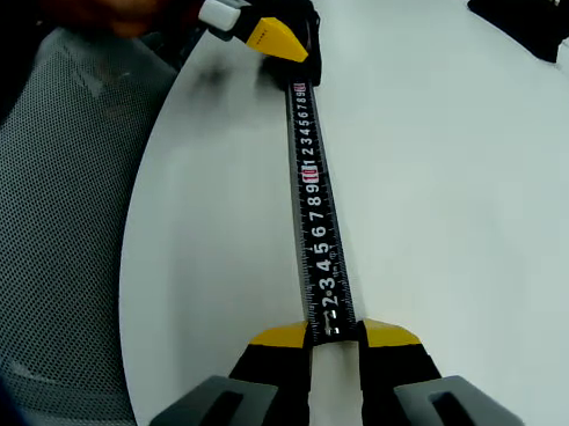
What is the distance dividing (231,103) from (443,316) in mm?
249

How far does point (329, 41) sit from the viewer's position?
9.75 inches

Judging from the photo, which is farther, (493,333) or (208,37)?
(208,37)

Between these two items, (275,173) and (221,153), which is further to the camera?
(221,153)

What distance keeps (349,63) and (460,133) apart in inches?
5.40

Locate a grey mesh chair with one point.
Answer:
(65, 213)

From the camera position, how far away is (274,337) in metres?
0.090

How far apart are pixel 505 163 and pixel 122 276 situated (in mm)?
327

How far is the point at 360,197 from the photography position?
151mm

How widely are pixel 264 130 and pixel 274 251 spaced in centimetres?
10.3

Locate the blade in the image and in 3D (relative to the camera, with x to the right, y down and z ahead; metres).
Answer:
[313,202], at (0.017, -0.006, 0.141)

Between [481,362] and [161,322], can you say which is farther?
[161,322]

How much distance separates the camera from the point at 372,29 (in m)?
0.249

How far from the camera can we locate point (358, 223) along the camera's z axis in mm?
144

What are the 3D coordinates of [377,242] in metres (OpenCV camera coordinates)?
(0.054, 0.018, 0.137)

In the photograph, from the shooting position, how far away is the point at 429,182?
0.473ft

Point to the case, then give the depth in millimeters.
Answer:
(301,39), 170 millimeters

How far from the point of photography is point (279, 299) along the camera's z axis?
137 millimetres

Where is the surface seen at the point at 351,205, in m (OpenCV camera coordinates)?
(0.042, -0.005, 0.151)

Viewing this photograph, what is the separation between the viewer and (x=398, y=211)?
0.142 metres
